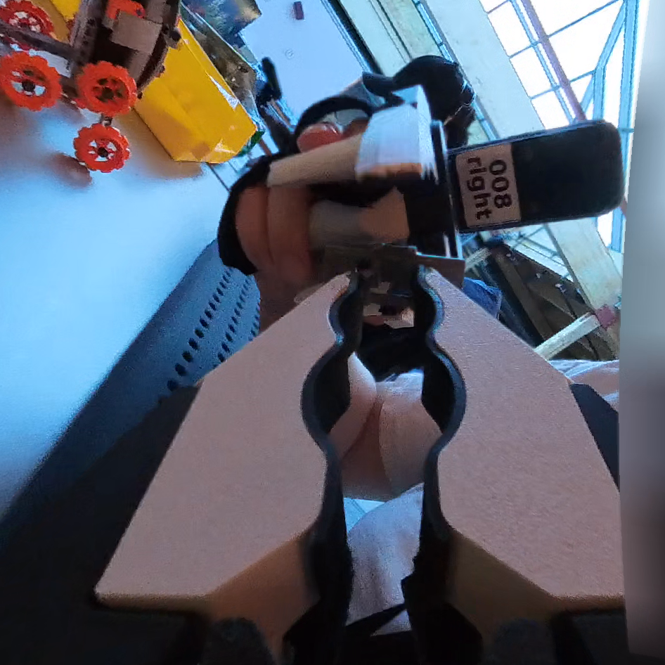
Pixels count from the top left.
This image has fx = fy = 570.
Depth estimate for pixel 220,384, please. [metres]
0.099
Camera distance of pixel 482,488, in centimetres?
7.5
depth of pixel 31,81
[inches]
16.7
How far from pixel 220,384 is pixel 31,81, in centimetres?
41.8
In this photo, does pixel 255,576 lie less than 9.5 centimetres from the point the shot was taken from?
yes
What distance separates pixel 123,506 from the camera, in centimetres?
7.8
